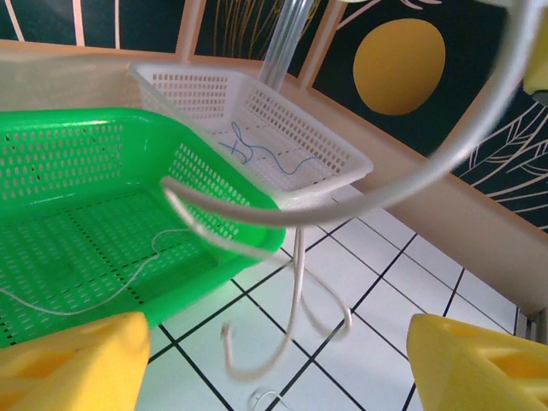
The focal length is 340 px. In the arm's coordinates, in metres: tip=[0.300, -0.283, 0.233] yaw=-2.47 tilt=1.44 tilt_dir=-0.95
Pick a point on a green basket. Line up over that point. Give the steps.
Green basket: at (84, 207)
Where the gripper would land: below the image
Offset right in the image ≈ -0.159 m
Offset up in the image ≈ 0.263 m
Image right, in the arm's axes = (cos(yaw), sin(yaw)) = (cos(-2.47), sin(-2.47)) = (-0.783, -0.622)
Image up, in the arm's axes = (-sin(yaw), cos(yaw)) = (0.622, -0.783)
Move = offset right * image right + offset up * image up = -0.159 * (-0.783, -0.622) + 0.263 * (0.622, -0.783) = (0.288, -0.107) m
Goal = tip + move = (0.300, -0.283) + (0.288, -0.107) = (0.588, -0.390) m
Length of the move = sqrt(0.288^2 + (-0.107)^2) = 0.307 m
Lined up to begin with (within 0.02 m)? 0.307 >= 0.02, so no
